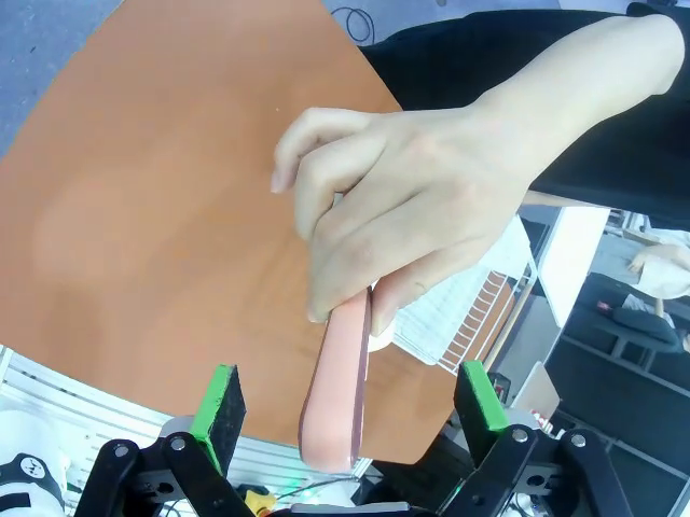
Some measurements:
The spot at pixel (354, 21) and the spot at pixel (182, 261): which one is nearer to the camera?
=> The spot at pixel (182, 261), I think.
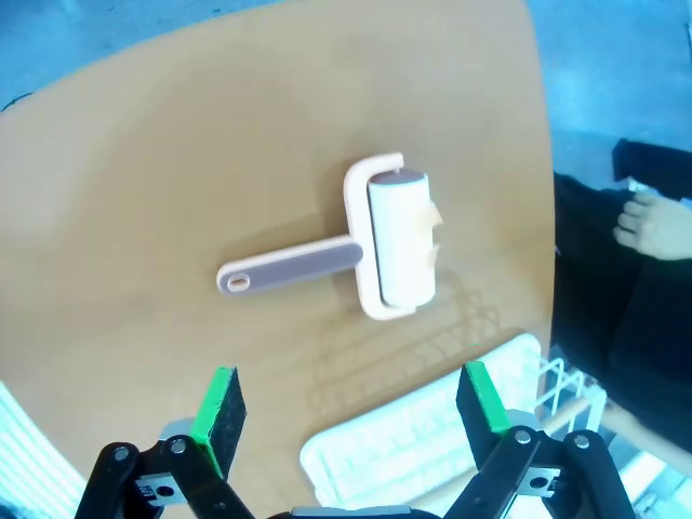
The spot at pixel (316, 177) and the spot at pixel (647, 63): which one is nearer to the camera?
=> The spot at pixel (316, 177), I think.
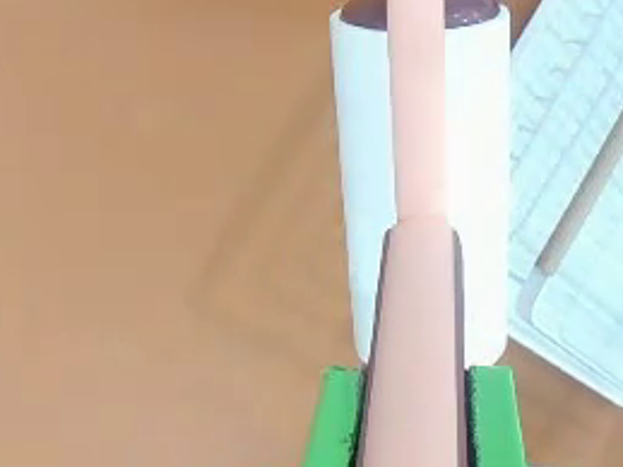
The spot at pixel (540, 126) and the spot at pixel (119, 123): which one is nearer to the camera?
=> The spot at pixel (119, 123), I think.
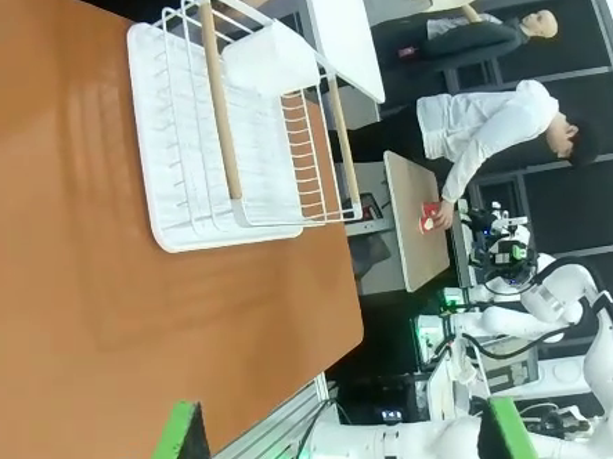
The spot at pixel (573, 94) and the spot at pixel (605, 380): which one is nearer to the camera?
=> The spot at pixel (605, 380), I think.
